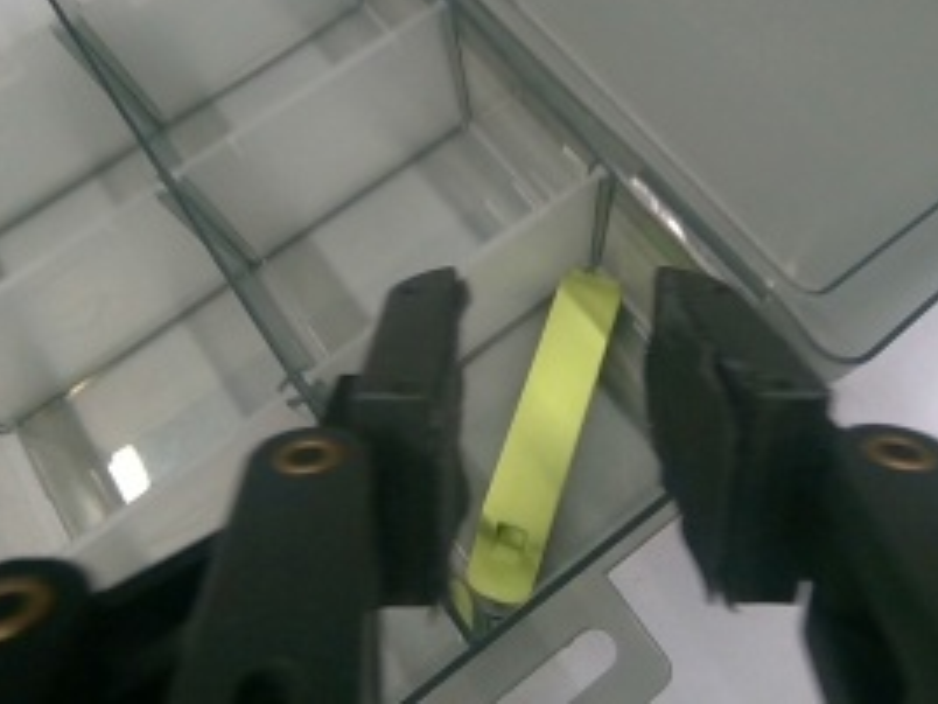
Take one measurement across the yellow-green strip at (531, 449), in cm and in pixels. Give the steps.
True size ≈ 1.3 cm
Endpoints: (506, 441), (572, 464)
Apparent size = √((572 - 506)² + (464 - 441)²) = 70 px
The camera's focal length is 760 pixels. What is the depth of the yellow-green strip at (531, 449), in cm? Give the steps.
Distance from the camera = focal length × true size / apparent size = 760 × 1.3 / 70 = 14.1 cm
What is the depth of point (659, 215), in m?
0.13
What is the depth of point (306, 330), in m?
0.17
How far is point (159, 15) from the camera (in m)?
0.17
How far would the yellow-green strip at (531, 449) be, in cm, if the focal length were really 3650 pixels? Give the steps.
Distance from the camera = focal length × true size / apparent size = 3650 × 1.3 / 70 = 67.8 cm
